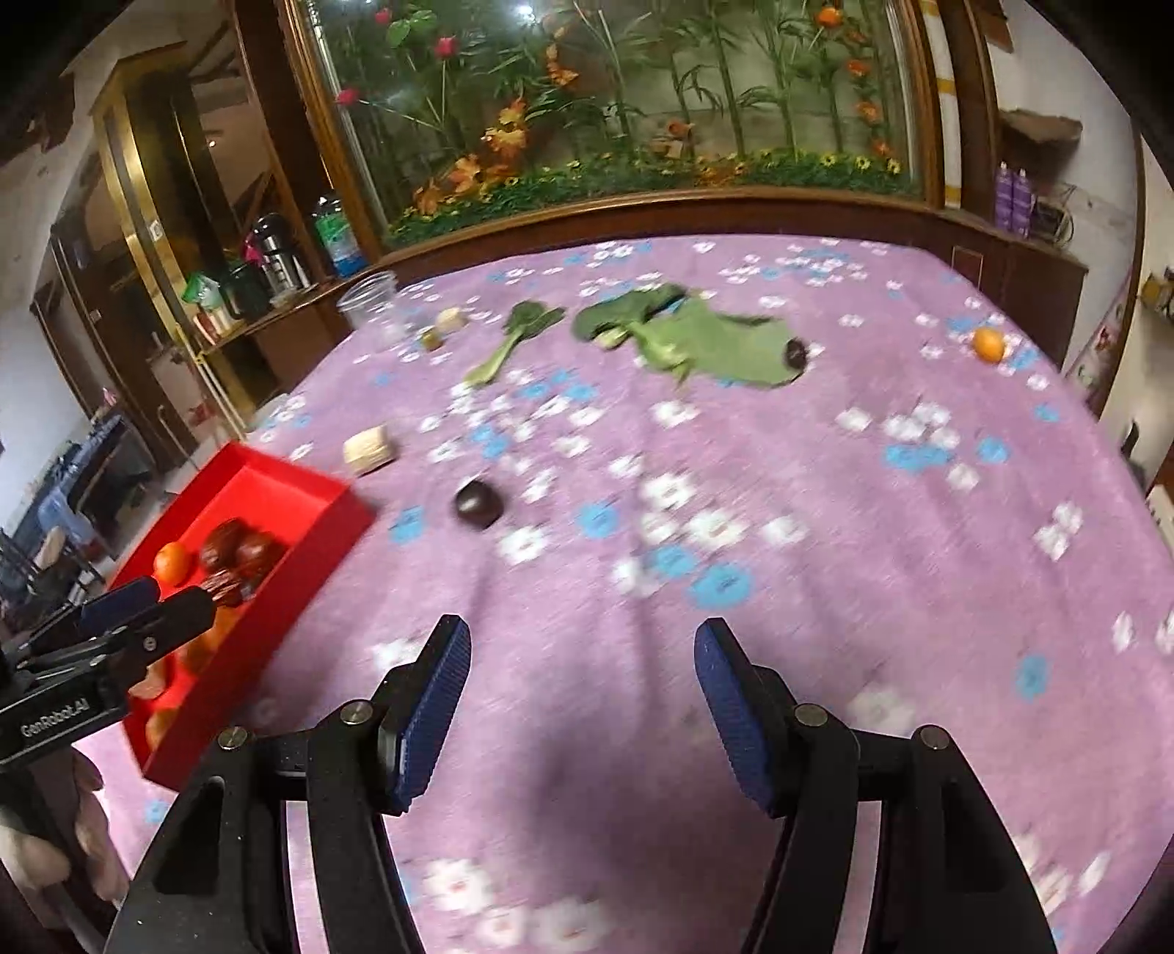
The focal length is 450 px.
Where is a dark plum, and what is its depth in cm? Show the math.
Pixel: (479, 503)
Edge pixels: (461, 488), (495, 522)
Apparent span = sqrt((495 - 461)^2 + (522 - 488)^2) = 48 px
Physical span ≈ 2.6 cm
Depth = focal length * physical span / apparent span = 450 * 2.6 / 48 = 24.4 cm
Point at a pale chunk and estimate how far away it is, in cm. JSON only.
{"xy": [371, 448], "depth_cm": 29.9}
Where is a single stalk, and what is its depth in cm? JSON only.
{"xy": [514, 335], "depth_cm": 39.9}
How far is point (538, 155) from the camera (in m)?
1.017
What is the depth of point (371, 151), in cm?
101.7
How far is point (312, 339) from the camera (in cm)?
132.8
